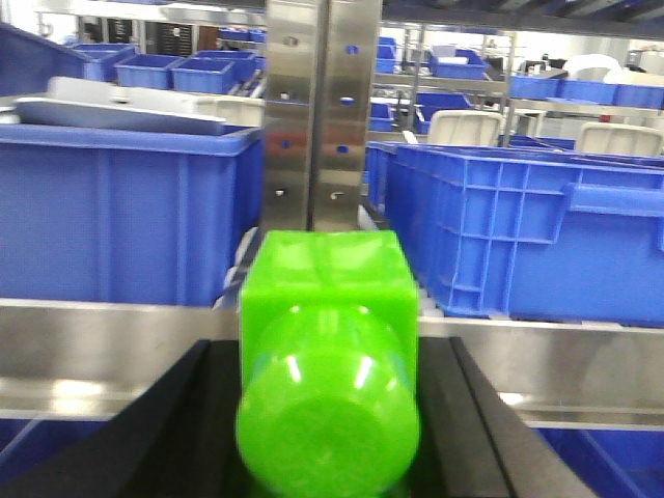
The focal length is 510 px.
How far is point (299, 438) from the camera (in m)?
0.076
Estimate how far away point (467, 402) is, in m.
0.087
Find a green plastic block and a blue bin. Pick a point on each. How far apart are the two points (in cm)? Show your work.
Green plastic block: at (328, 420), depth ≈ 7.5 cm
Blue bin: at (116, 217), depth ≈ 42.3 cm
Offset in the image plane ≈ 17.2 cm
Depth offset = 42.3 - 7.5 = 34.8 cm
Distance = sqrt(offset in the image plane^2 + depth offset^2) = sqrt(17.2^2 + 34.8^2) = 38.8 cm
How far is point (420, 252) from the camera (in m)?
0.614
